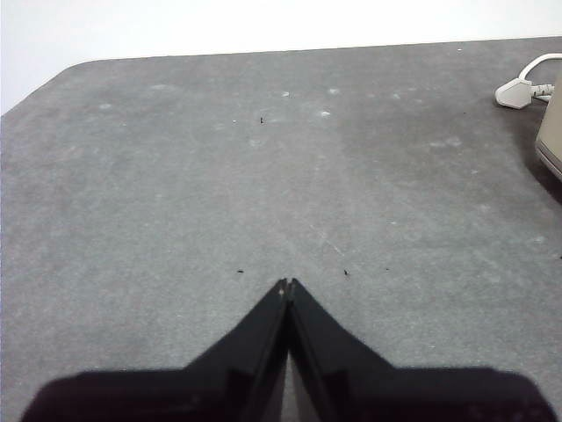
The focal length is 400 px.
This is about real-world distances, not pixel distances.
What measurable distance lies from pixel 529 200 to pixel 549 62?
0.367m

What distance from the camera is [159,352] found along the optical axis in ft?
0.768

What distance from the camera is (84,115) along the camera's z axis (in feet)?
1.698

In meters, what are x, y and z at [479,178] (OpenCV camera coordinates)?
(0.170, -0.029, 0.356)

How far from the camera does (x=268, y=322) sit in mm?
98

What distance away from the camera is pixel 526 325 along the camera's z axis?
23.5cm

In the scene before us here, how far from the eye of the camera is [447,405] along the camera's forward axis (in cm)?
5.2

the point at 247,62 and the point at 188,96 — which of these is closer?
the point at 188,96

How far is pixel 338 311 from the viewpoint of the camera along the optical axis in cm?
25.0

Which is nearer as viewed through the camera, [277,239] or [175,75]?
[277,239]

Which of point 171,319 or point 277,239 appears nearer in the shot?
point 171,319

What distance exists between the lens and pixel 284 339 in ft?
0.368

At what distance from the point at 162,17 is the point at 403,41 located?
41.4 cm

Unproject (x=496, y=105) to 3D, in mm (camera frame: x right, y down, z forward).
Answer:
(247, -125, 475)

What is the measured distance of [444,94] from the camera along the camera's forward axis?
510mm

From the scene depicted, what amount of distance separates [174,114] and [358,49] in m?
0.351

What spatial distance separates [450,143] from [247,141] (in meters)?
0.213

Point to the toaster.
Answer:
(551, 131)
